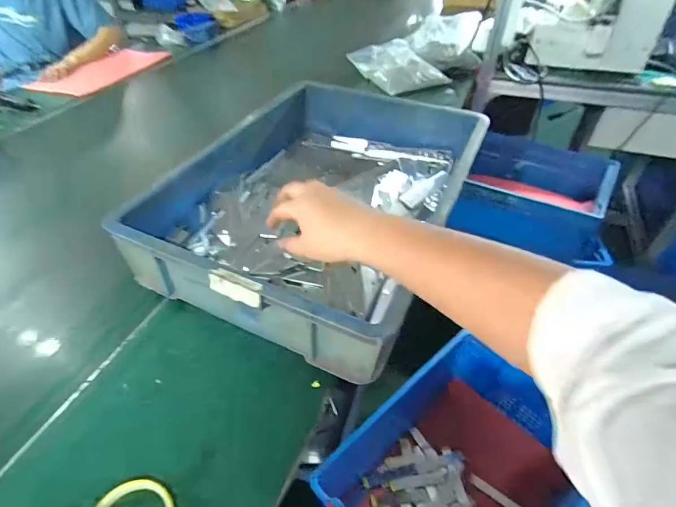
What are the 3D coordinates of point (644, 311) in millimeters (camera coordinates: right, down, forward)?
(207, 40, 291)

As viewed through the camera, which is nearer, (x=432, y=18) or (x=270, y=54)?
(x=432, y=18)

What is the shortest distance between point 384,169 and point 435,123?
0.485 feet

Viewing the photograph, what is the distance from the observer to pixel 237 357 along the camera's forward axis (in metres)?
0.522

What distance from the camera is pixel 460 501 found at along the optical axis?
3.527ft

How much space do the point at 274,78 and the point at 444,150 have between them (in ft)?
2.976

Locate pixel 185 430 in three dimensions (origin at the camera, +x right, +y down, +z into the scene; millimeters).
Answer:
(-184, 212, 460)

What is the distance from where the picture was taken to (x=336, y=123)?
95.8 centimetres

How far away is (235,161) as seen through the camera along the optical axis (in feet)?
2.470

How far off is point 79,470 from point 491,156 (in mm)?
1695

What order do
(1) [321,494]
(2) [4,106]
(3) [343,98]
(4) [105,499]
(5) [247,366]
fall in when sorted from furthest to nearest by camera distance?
1. (2) [4,106]
2. (3) [343,98]
3. (1) [321,494]
4. (5) [247,366]
5. (4) [105,499]

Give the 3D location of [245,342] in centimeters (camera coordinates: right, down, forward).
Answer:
(-12.8, 12.3, 53.5)

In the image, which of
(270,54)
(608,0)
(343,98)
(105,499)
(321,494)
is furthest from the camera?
(270,54)

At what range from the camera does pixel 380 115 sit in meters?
0.923

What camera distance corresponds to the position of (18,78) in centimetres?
160.5

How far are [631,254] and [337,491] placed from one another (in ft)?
5.816

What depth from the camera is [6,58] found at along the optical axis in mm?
1549

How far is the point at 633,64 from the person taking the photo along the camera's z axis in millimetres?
1332

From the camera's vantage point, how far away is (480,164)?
1.749 m

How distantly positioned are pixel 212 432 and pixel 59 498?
16.5 centimetres

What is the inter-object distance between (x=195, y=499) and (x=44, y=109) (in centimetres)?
131.1

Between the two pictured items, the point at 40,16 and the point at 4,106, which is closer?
the point at 4,106

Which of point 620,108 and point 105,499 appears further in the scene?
point 620,108
